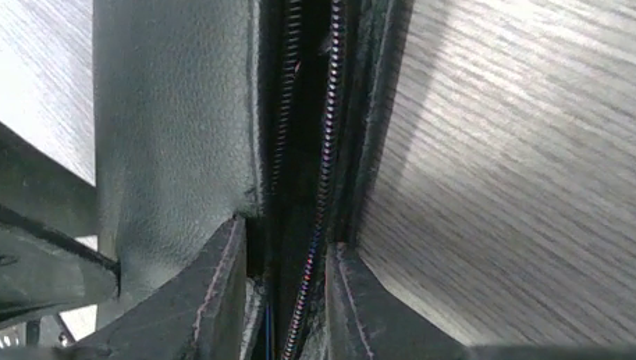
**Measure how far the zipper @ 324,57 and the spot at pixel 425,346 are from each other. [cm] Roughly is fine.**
8 cm.

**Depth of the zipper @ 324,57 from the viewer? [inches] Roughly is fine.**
5 in.

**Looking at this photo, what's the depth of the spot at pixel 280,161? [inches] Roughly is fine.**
6 in.

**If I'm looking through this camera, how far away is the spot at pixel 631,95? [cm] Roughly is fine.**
10 cm.

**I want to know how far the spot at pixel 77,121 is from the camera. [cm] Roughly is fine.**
27 cm.

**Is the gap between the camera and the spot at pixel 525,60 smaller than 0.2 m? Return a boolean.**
True

